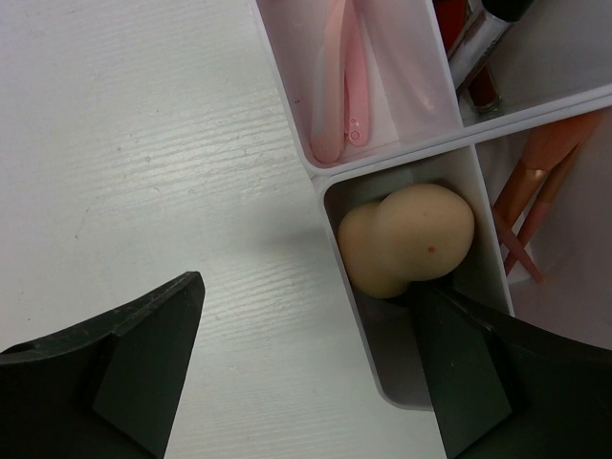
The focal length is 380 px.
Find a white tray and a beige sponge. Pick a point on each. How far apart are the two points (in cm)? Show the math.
White tray: at (308, 162), depth ≈ 12.9 cm
Beige sponge: at (407, 239), depth ≈ 11.3 cm
Difference in the image plane ≈ 3.9 cm
Depth difference = 12.9 - 11.3 = 1.6 cm
Distance = √(difference in the image plane² + depth difference²) = √(3.9² + 1.6²) = 4.2 cm
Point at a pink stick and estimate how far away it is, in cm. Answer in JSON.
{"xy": [337, 86], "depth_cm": 18.5}
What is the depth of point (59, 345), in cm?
7.6
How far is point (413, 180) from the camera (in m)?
0.189
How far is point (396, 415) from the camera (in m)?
0.223
